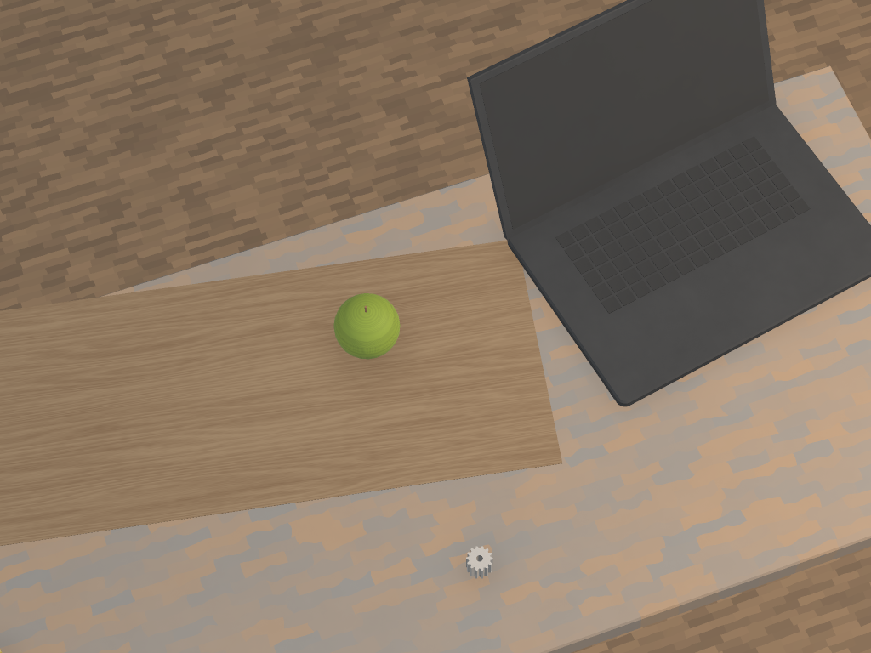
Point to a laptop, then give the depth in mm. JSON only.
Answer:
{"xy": [663, 188], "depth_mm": 2495}

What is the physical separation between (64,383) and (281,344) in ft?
0.775

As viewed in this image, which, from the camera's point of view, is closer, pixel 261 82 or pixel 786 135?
pixel 786 135

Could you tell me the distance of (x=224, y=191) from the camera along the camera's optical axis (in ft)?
11.166

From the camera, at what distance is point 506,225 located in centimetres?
245.5

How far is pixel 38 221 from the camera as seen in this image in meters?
3.380

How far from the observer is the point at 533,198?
2452mm

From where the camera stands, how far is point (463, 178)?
3.413 metres

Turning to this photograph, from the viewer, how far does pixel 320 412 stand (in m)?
2.380

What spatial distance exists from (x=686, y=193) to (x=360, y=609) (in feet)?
1.978

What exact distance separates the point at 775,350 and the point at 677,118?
28.5 centimetres

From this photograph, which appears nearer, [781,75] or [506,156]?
[506,156]

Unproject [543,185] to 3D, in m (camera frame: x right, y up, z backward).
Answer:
(0.118, 0.154, -2.448)

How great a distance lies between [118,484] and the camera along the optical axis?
2.341m

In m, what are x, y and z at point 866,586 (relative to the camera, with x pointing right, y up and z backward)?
(0.595, -0.359, -3.094)

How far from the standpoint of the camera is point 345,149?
3.439 meters

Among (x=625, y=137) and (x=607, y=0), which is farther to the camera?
(x=607, y=0)

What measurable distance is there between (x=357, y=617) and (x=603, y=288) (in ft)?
1.499
